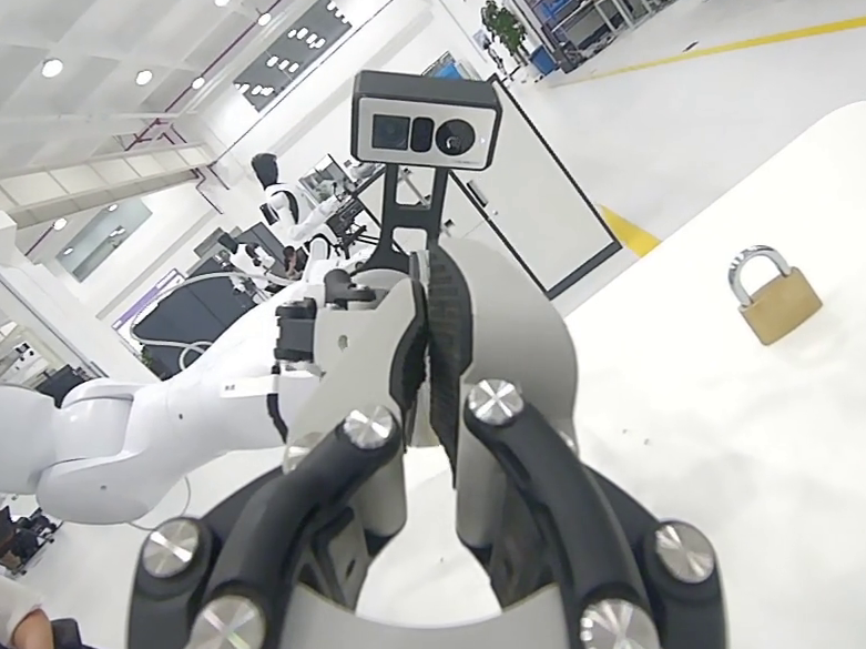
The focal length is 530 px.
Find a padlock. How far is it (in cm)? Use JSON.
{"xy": [781, 304], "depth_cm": 34.0}
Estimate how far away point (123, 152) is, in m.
6.092
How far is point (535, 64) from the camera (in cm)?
603.5
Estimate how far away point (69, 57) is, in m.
4.566
